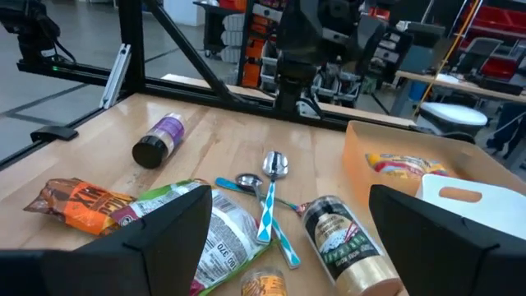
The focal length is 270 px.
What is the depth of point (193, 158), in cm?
43.3
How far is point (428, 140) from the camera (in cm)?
52.8
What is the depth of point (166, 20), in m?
0.542
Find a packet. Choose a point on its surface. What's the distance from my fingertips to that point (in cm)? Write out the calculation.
Where the fingertips would meet: at (290, 194), depth: about 10.9 cm
Packet: at (71, 200), depth: about 28.1 cm
Forward = object depth - fingertip depth = 28.1 - 10.9 = 17.2 cm
Right of the fingertips: about -21.6 cm
Down from the fingertips: about 3.6 cm
Distance = sqrt(forward^2 + right^2 + down^2) = sqrt(17.2^2 + (-21.6)^2 + 3.6^2) = 27.8 cm
